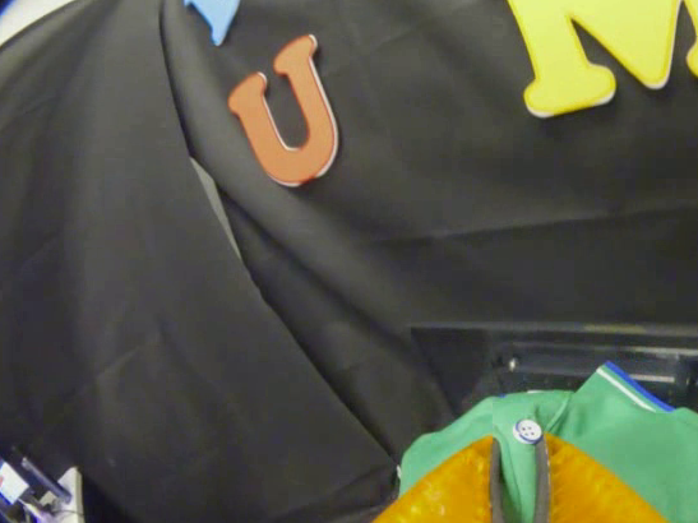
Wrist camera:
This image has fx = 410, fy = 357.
farther from viewpoint the point at <651, 345> vs the green garment at pixel <668, 443>:
point at <651, 345>
measured distance the green garment at pixel <668, 443> to the point at <263, 140> (cm):
90
camera range to the point at <629, 27> (cm):
30
